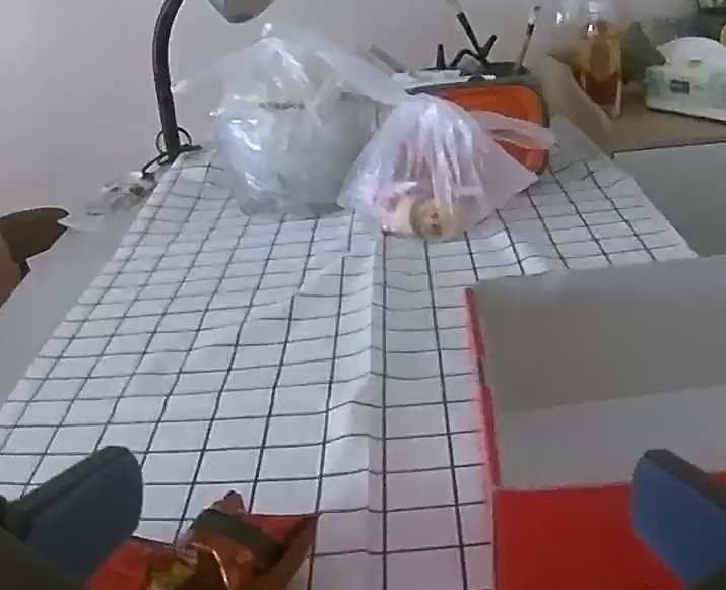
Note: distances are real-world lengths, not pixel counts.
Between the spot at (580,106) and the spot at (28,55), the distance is 943mm.
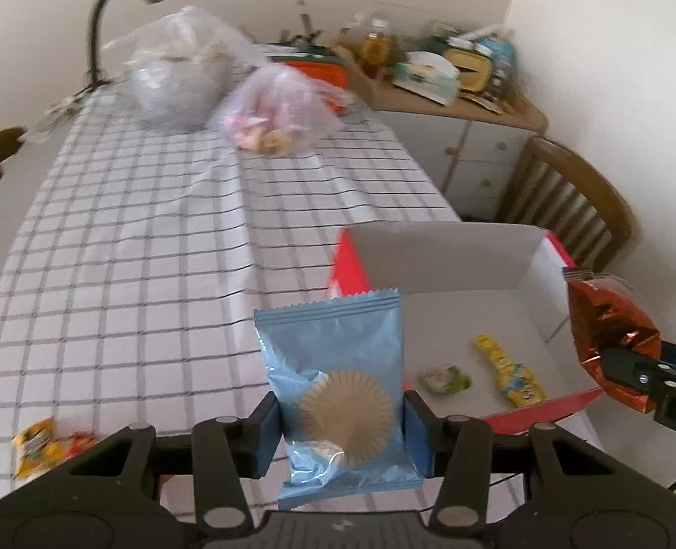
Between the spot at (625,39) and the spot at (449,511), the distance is 1186mm.
